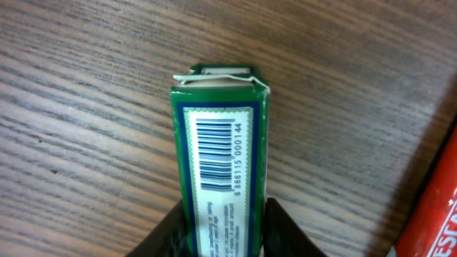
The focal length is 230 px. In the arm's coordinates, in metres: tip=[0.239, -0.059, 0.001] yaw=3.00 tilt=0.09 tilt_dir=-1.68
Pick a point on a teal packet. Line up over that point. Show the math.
Teal packet: at (219, 96)
Going straight down, the gripper lands at: (226, 211)
Gap right in the image ≈ -0.002 m
Gap up in the image ≈ 0.051 m
Image right, in the arm's axes = (cos(yaw), sin(yaw)) = (cos(3.00), sin(3.00)) = (-0.990, 0.141)
Image up, in the arm's axes = (-sin(yaw), cos(yaw)) = (-0.141, -0.990)
Move = gap right · image right + gap up · image up = -0.002 · (-0.990, 0.141) + 0.051 · (-0.141, -0.990) = (-0.005, -0.051) m
Goal = tip + move = (0.239, -0.059) + (-0.005, -0.051) = (0.234, -0.110) m
Distance to move = √((-0.005)² + (-0.051)²) = 0.051 m
Already lined up (within 0.02 m)? 0.051 ≥ 0.02, so no
